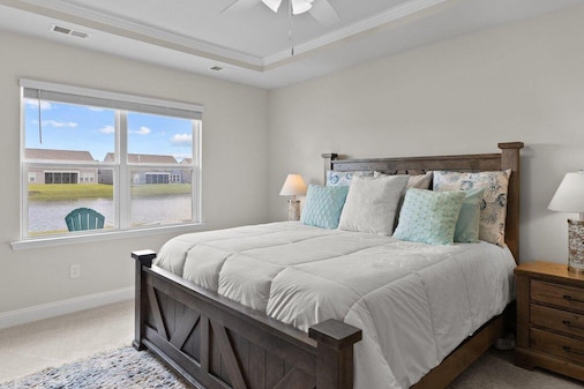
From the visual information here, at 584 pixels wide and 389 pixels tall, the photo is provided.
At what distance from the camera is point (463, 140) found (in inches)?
126

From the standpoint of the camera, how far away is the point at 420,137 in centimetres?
350

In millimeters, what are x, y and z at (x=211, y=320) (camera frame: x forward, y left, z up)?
(2057, 442, -692)

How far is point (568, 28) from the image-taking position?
8.63 feet

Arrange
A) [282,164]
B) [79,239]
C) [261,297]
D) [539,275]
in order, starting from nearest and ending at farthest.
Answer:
[261,297], [539,275], [79,239], [282,164]

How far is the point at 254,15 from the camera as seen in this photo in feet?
10.1

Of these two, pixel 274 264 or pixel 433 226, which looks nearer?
pixel 274 264

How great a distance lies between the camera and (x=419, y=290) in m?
1.80

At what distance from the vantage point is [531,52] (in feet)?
9.21

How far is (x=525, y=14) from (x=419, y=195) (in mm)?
1592

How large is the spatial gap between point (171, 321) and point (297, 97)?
10.6 feet

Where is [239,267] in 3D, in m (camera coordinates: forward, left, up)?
(2.06, 0.29, -0.40)

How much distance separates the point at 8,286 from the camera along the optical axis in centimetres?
320

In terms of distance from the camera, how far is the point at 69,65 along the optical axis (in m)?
3.45

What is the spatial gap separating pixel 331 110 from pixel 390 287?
3003mm

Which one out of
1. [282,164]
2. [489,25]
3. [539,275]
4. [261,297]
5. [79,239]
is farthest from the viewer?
[282,164]

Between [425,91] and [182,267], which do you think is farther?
[425,91]

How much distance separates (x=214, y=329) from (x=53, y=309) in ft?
7.29

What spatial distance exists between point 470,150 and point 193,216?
123 inches

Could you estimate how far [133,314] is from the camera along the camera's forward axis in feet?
11.5

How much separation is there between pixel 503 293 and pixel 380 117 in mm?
2056

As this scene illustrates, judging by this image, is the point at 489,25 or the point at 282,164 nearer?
the point at 489,25

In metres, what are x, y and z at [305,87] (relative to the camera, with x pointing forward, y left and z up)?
(4.66, -0.17, 1.36)
